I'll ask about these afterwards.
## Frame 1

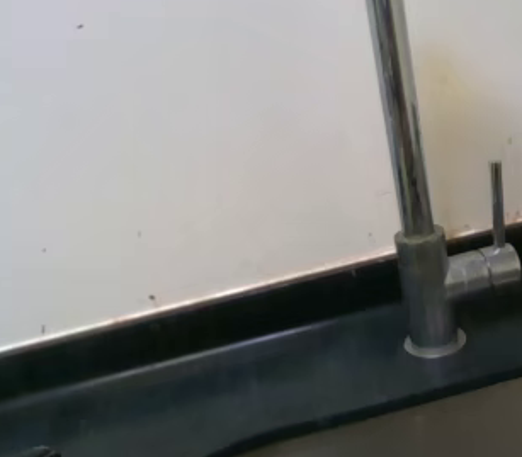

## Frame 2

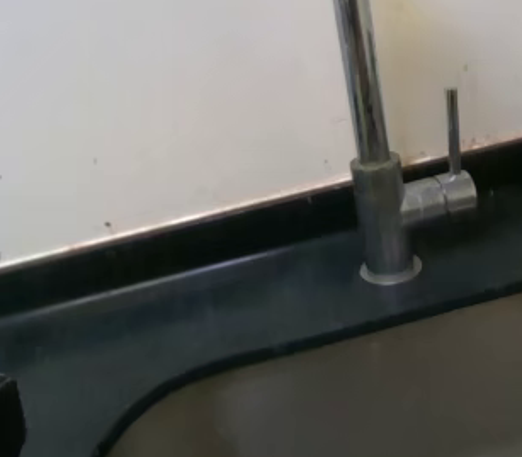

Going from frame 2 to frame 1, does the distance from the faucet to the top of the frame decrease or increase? Increase.
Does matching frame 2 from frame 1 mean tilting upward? No.
